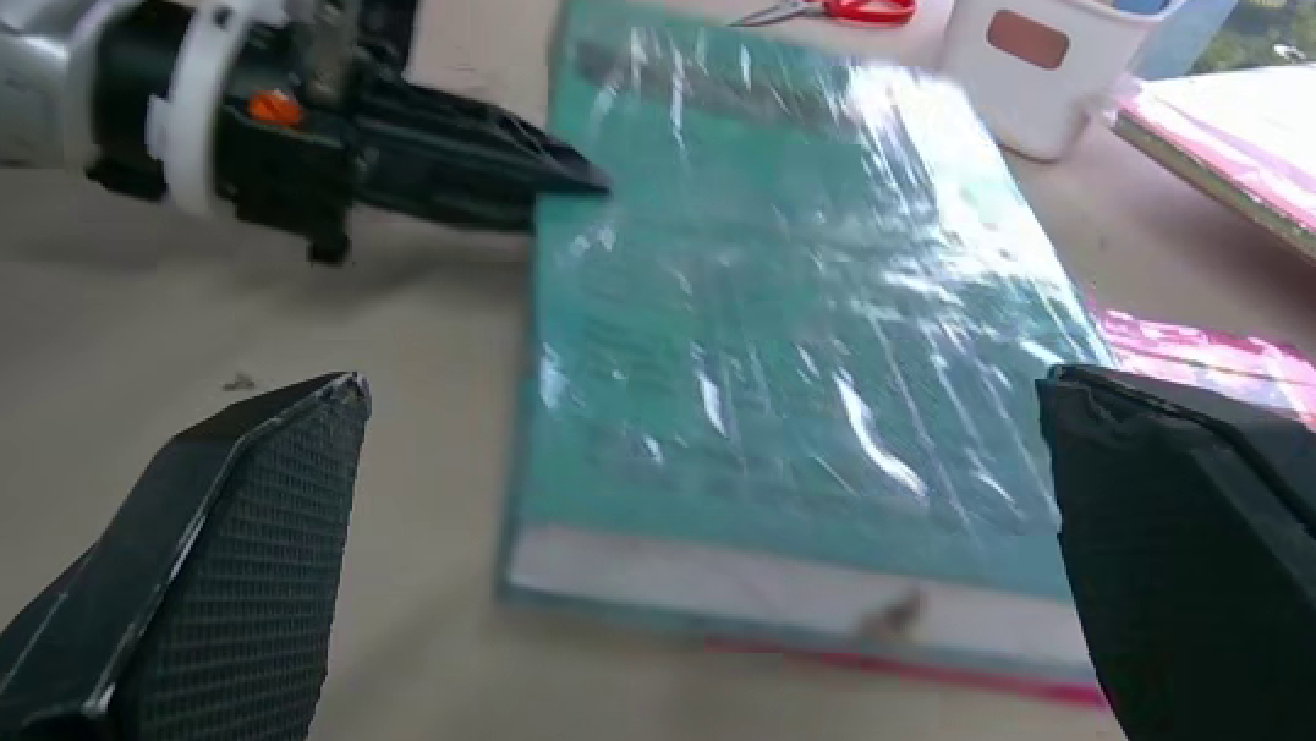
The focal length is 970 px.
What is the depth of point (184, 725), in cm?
6.2
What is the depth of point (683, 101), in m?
0.309
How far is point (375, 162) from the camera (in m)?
0.260
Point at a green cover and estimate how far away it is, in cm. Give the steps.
Pixel: (808, 314)
Opposite edges: (535, 258), (1093, 329)
Span in the image = sqrt((1093 - 535)^2 + (329 - 258)^2) = 562 px
True span: about 14.7 cm
Distance from the camera = focal length * true span / span in the image = 970 * 14.7 / 562 = 25.4 cm
